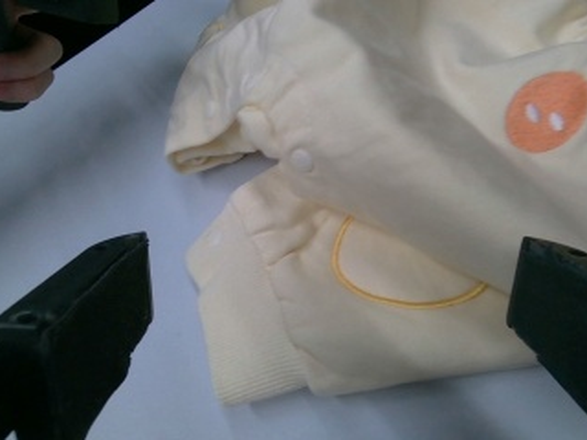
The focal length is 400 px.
Relative to the camera, the ribbed cuff @ [259, 356] sits at a depth of 14 cm.
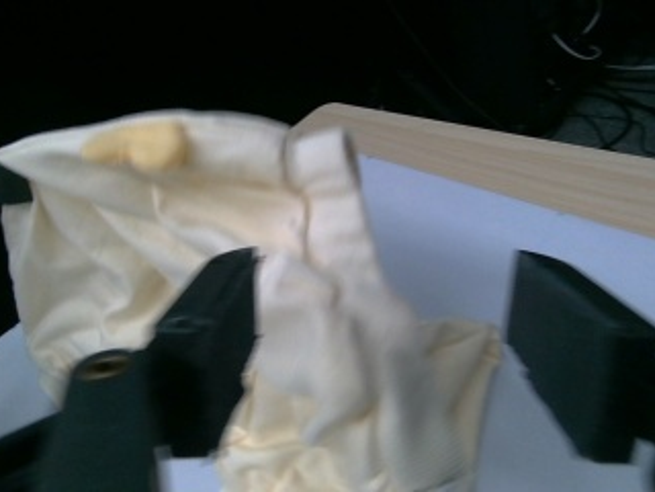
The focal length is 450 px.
Relative to the camera, the pants @ [162, 234] sits at a depth of 22 cm.
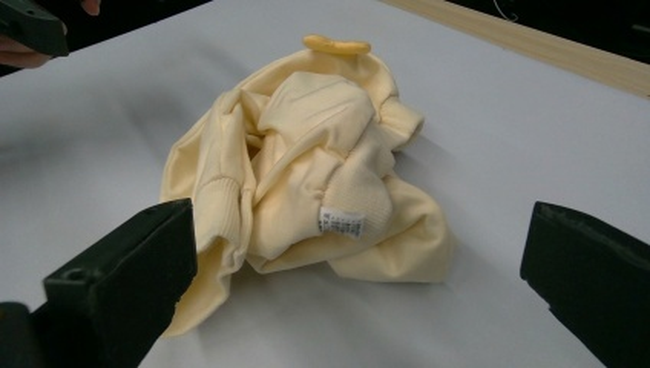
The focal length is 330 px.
Relative to the camera, the small white label @ [342, 223] sits at a depth of 14 cm.
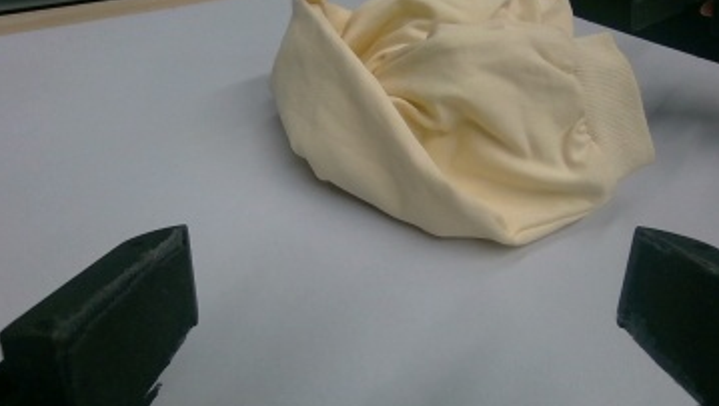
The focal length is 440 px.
Relative to the camera, point [567, 179] sits at a depth of 22 cm.
